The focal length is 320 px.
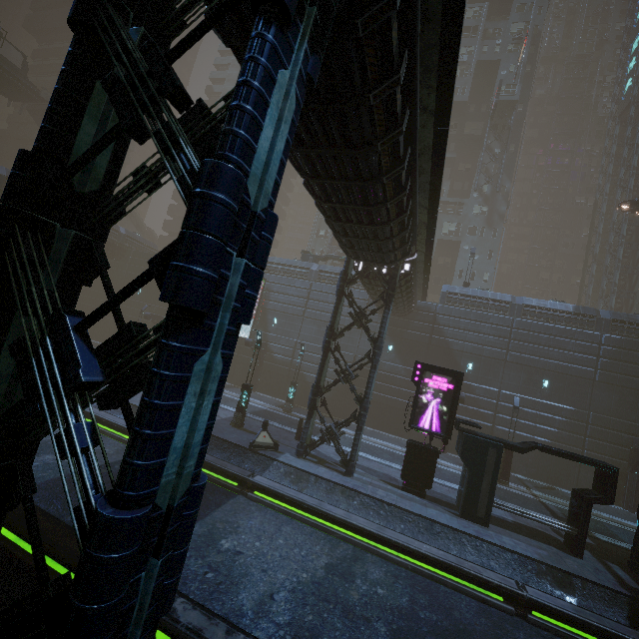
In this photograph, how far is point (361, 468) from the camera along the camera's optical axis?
655 inches

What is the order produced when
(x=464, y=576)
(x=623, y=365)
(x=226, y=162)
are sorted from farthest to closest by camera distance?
(x=623, y=365) → (x=464, y=576) → (x=226, y=162)

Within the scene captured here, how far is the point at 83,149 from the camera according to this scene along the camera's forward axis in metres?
4.03

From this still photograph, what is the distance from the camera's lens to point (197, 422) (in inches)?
122

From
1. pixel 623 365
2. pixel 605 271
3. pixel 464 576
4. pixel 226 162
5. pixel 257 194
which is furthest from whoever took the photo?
pixel 605 271

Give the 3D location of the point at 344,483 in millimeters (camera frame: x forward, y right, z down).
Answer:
(14078, 1122, 7237)

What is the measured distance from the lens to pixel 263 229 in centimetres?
350

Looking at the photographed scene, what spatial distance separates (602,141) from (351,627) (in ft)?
287

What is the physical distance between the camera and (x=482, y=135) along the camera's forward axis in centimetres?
4381

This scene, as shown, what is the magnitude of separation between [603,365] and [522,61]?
4014 centimetres

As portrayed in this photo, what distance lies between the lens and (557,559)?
1197cm

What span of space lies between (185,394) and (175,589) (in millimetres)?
2130

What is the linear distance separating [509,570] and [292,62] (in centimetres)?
1592

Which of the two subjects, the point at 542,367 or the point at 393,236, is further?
the point at 542,367

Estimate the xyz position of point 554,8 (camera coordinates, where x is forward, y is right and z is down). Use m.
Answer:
(67.56, 49.72, -65.77)

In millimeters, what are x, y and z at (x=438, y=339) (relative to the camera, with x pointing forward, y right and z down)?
(27531, 10281, 1764)

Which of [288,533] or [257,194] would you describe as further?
[288,533]

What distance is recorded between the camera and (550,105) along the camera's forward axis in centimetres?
6656

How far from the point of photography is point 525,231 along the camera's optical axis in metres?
64.1

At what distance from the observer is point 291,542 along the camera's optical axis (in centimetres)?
1074

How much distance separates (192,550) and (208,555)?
0.49 m

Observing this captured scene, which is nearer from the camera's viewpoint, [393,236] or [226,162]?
[226,162]

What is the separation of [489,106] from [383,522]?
51348mm
